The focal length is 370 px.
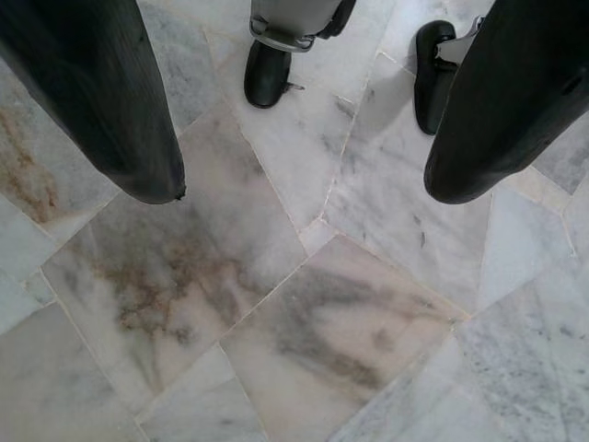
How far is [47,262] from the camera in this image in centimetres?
67.9

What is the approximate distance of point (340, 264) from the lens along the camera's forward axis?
736mm

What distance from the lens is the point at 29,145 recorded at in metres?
0.652

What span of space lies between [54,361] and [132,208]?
292mm

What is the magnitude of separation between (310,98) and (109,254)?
17.20 inches

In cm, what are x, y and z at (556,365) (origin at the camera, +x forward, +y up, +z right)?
(83.9, -28.2, 54.2)

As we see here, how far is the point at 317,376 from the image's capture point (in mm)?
765

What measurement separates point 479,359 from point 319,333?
341 millimetres

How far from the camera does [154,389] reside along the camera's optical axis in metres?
0.721

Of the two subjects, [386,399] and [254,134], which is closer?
[254,134]

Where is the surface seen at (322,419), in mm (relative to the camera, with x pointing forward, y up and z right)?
(773, -369, 56)

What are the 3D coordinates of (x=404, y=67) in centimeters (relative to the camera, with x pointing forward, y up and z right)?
(68.7, 27.6, 19.1)

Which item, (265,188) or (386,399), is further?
(386,399)

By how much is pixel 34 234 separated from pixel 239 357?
1.340 ft

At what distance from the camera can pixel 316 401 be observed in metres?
0.769

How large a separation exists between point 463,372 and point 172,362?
57.4 centimetres

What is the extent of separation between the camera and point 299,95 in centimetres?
67.4

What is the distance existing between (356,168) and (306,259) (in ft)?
0.614

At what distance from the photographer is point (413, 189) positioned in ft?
2.401

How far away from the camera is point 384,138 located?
0.704 m
